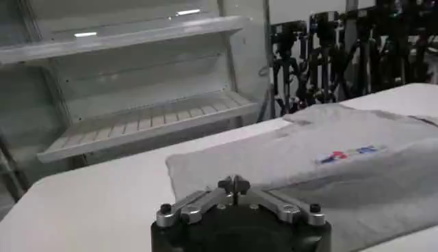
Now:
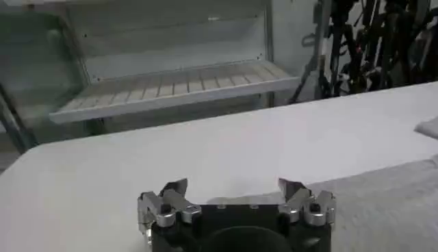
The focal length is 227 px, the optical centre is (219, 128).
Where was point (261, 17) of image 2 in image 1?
[223, 55]
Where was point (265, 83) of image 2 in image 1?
[230, 110]
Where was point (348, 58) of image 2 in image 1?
[297, 84]
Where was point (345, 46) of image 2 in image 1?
[292, 75]
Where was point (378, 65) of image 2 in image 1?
[322, 87]
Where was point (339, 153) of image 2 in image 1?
[276, 156]
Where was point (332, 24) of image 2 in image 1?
[280, 58]
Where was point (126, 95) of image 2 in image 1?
[109, 131]
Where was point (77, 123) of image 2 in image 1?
[61, 161]
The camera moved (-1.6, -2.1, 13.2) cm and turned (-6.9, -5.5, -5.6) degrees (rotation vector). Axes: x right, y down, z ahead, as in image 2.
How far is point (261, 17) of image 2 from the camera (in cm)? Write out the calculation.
Match in image 1: (223, 55)
Lens distortion: small
Without the rotation = (223, 55) rotated by (6.9, 5.5, 5.6) degrees = (255, 25)
Disparity in y = 25 - 17 = 8 px, too small to triangulate
Depth by eye ≈ 109.2 cm
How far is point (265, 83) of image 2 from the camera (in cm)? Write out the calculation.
Match in image 1: (230, 110)
Lens distortion: small
Without the rotation = (230, 110) rotated by (6.9, 5.5, 5.6) degrees = (255, 84)
Disparity in x = 255 - 265 = -10 px
Pixels from centre = 255 - 219 = 36 px
Depth = (focal length * move right - pixels from centre * move ahead) / disparity = (227 * (-1.6) - 36 * 13.2) / (-10) = (-363.2 - 475.2) / (-10) = -838.4 / (-10) = 83.8 cm
